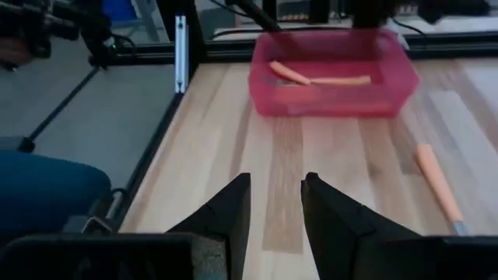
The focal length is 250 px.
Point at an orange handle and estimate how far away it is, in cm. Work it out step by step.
Position in the image: (426, 156)
Edge pixels: (420, 145), (455, 221)
Size in pixels = √((455 - 420)² + (221 - 145)²) = 84 px
Actual size ≈ 10.8 cm
Depth = focal length · actual size / size in pixels = 250 · 10.8 / 84 = 32.1 cm
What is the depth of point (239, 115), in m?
0.443
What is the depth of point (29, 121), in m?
1.578
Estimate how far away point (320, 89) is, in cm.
38.6
